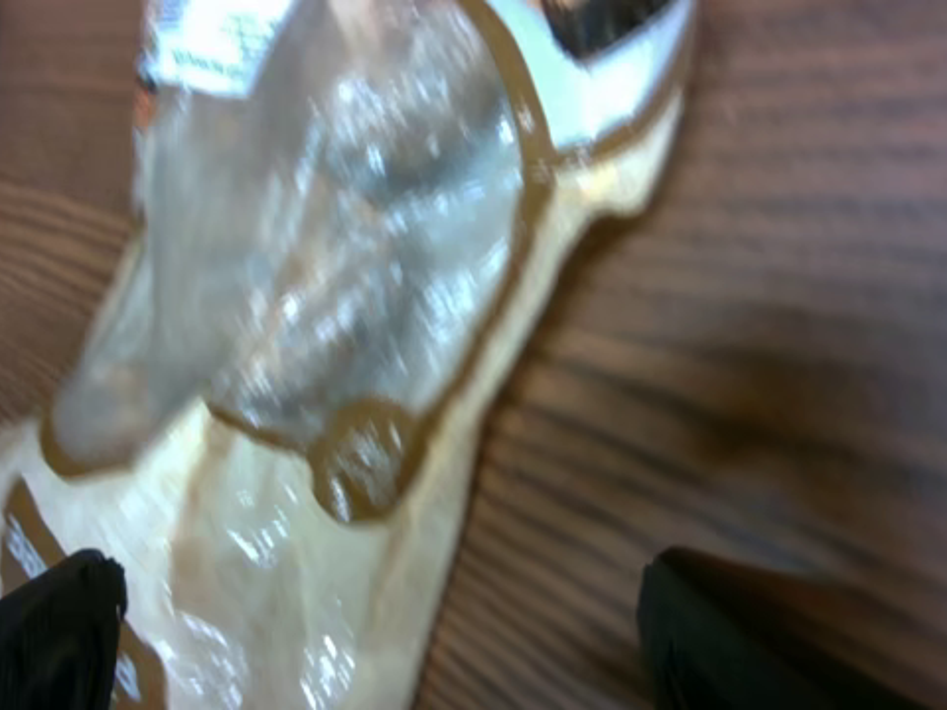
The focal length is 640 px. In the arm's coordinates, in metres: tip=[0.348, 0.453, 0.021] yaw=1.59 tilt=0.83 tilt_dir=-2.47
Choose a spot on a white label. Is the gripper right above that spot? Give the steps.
White label: at (214, 36)
Going straight down, the gripper lands at: (476, 567)
Error right in the picture: about -0.045 m
Error up in the picture: about 0.108 m
Picture right, in the arm's axes = (cos(yaw), sin(yaw)) = (cos(1.59), sin(1.59)) = (-0.019, 1.000)
Picture up, in the arm's axes = (-sin(yaw), cos(yaw)) = (-1.000, -0.019)
Move = error right * picture right + error up * picture up = -0.045 * (-0.019, 1.000) + 0.108 * (-1.000, -0.019) = (-0.107, -0.047) m
Goal = tip + move = (0.348, 0.453) + (-0.107, -0.047) = (0.241, 0.406) m
Distance to move = sqrt((-0.107)^2 + (-0.047)^2) = 0.117 m
Lined up (within 0.02 m)? 0.117 >= 0.02, so no
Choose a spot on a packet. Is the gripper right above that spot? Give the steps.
Packet: at (393, 144)
Going straight down, the gripper lands at: (476, 567)
Error right in the picture: about -0.004 m
Error up in the picture: about 0.074 m
Picture right, in the arm's axes = (cos(yaw), sin(yaw)) = (cos(1.59), sin(1.59)) = (-0.019, 1.000)
Picture up, in the arm's axes = (-sin(yaw), cos(yaw)) = (-1.000, -0.019)
Move = error right * picture right + error up * picture up = -0.004 * (-0.019, 1.000) + 0.074 * (-1.000, -0.019) = (-0.074, -0.005) m
Goal = tip + move = (0.348, 0.453) + (-0.074, -0.005) = (0.274, 0.448) m
Distance to move = sqrt((-0.074)^2 + (-0.005)^2) = 0.074 m
Lined up (within 0.02 m)? 0.074 >= 0.02, so no
